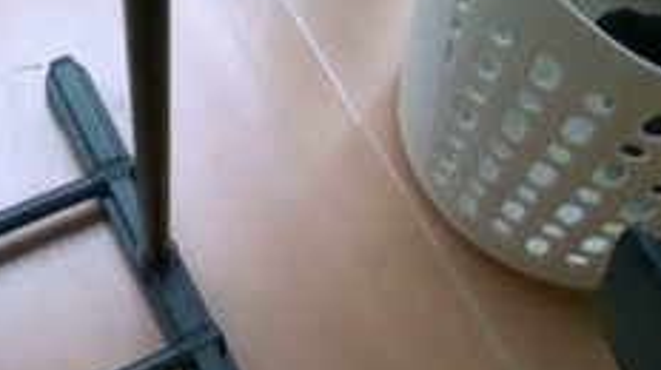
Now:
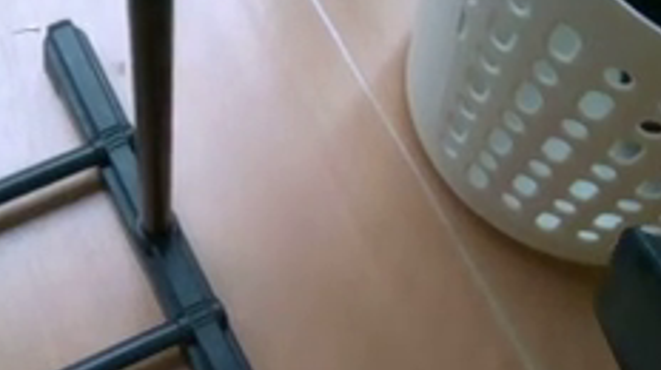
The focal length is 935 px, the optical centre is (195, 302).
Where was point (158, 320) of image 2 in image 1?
[158, 345]
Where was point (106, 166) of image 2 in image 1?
[107, 197]
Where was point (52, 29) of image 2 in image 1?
[54, 65]
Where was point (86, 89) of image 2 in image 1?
[87, 122]
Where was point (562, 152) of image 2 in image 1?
[548, 176]
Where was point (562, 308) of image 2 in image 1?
[555, 332]
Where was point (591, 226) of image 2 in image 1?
[579, 249]
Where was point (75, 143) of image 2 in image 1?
[76, 175]
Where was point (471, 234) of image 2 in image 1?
[464, 261]
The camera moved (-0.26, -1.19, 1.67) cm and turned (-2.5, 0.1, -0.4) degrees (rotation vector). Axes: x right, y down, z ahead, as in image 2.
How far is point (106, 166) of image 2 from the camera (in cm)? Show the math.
Same point in image 1: (107, 197)
Lens distortion: small
Without the rotation = (107, 197) rotated by (2.5, -0.1, 0.4) degrees = (106, 155)
Disparity in y = 155 − 166 = -11 px
Pixels from centre = 155 − 302 = -147 px
Depth = (focal length × move down − pixels from centre × move ahead) ÷ disparity = (935 × (-1.19) − (-147) × 1.67) ÷ (-11) = (-1112.65 − (-245.49)) ÷ (-11) = -867.16 ÷ (-11) = 78.8 cm
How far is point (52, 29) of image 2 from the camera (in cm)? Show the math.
Same point in image 1: (54, 65)
Lens distortion: small
Without the rotation = (54, 65) rotated by (2.5, -0.1, 0.4) degrees = (52, 20)
Disparity in y = 20 − 29 = -9 px, too small to triangulate
Depth ≈ 82.1 cm
